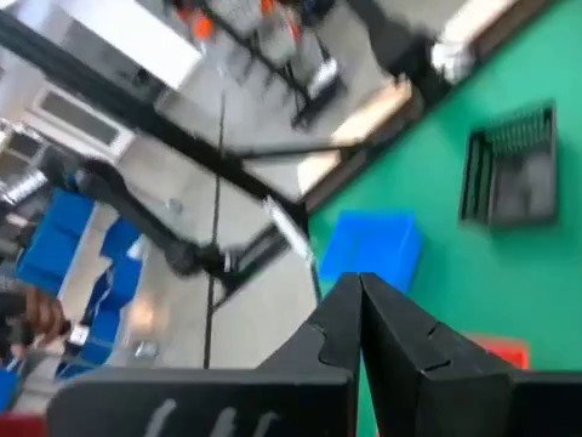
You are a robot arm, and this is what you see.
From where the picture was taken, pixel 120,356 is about 3.05 m away.
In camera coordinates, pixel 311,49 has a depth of 3.05 m.
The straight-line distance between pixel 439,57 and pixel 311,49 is 2.56 m.
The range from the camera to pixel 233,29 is 2.51 m.
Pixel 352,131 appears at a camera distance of 0.85 m.
